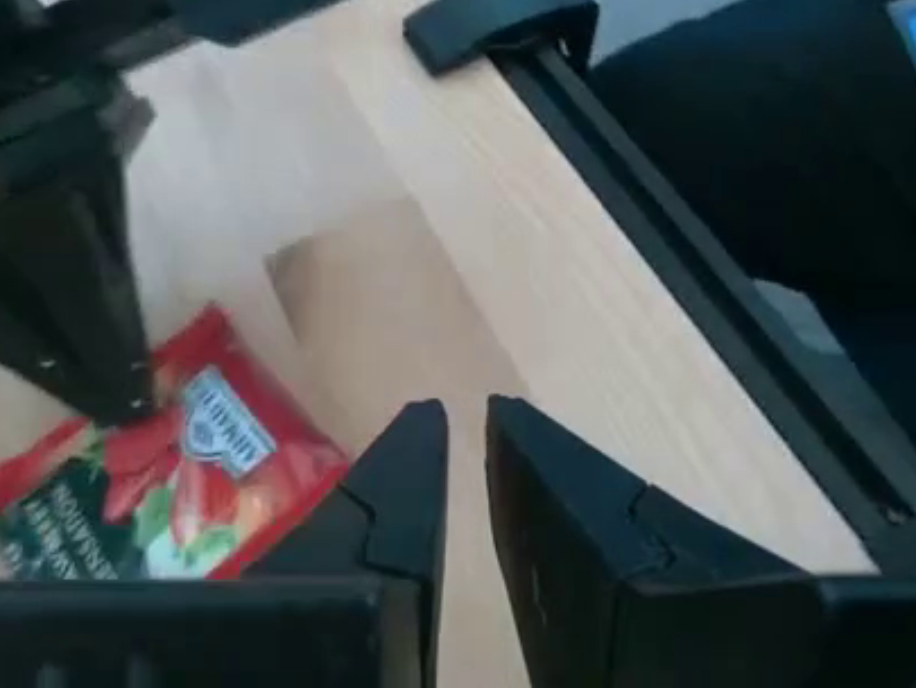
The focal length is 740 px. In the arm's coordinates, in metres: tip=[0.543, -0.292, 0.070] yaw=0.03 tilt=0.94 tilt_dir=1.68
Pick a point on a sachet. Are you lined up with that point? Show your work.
Sachet: at (170, 485)
Going straight down, the gripper lands at: (469, 535)
Error right in the image ≈ -0.073 m
Error up in the image ≈ 0.014 m
Image right, in the arm's axes = (cos(yaw), sin(yaw)) = (cos(0.03), sin(0.03)) = (1.000, 0.030)
Image up, in the arm's axes = (-sin(yaw), cos(yaw)) = (-0.030, 1.000)
Move = error right × image right + error up × image up = -0.073 × (1.000, 0.030) + 0.014 × (-0.030, 1.000) = (-0.073, 0.012) m
Goal = tip + move = (0.543, -0.292) + (-0.073, 0.012) = (0.470, -0.280) m
Distance to move = √((-0.073)² + 0.012²) = 0.074 m
Lined up (within 0.02 m)? 0.074 ≥ 0.02, so no
